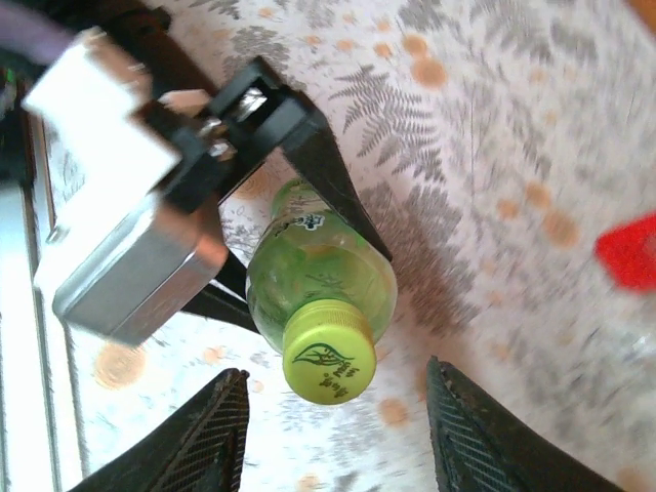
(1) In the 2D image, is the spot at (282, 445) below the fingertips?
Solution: Yes
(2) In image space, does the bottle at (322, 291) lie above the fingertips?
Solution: Yes
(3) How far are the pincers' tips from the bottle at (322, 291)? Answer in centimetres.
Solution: About 5.1 centimetres
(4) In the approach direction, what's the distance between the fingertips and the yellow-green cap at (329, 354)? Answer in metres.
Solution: About 0.021 metres
